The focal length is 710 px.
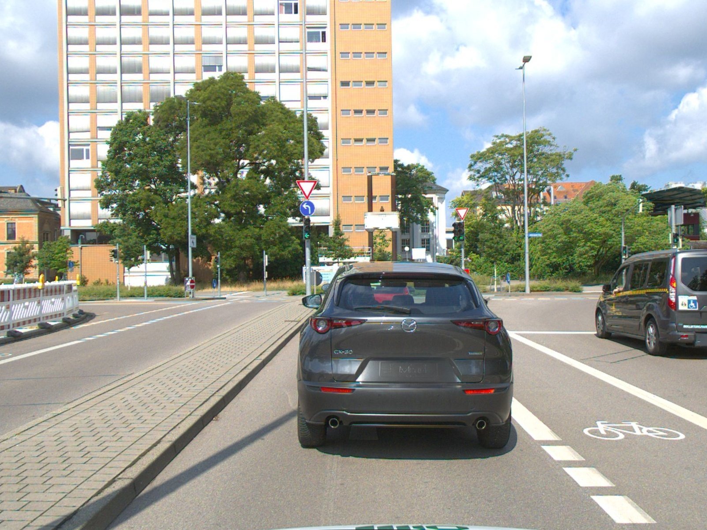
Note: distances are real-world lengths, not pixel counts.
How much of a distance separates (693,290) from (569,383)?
4006 millimetres

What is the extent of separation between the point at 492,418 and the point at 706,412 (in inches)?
132

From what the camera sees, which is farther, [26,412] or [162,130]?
[162,130]

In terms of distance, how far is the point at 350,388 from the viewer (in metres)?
5.33

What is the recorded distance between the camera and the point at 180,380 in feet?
28.4

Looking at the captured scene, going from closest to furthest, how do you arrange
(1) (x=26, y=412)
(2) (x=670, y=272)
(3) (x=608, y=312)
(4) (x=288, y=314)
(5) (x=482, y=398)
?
1. (5) (x=482, y=398)
2. (1) (x=26, y=412)
3. (2) (x=670, y=272)
4. (3) (x=608, y=312)
5. (4) (x=288, y=314)

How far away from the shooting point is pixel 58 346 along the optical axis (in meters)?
14.8

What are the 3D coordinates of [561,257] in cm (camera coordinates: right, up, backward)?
(1734, 60, -5893)

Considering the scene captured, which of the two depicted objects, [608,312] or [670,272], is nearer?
[670,272]

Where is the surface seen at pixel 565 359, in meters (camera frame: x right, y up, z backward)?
(3.48, -1.48, -11.64)

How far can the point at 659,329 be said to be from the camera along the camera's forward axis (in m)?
12.1

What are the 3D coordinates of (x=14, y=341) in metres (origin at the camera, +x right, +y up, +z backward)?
(-7.74, -1.67, -16.57)

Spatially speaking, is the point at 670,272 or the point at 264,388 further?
the point at 670,272

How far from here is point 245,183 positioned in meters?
65.0

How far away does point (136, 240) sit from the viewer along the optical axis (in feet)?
199

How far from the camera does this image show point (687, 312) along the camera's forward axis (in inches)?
465

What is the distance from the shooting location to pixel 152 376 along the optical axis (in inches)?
362

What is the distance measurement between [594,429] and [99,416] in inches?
181

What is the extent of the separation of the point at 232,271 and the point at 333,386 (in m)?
73.6

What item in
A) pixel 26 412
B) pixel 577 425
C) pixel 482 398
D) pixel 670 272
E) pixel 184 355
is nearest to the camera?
pixel 482 398

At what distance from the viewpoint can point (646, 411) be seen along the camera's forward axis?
747 cm

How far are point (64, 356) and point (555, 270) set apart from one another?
61.4 meters

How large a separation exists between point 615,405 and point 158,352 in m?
8.13
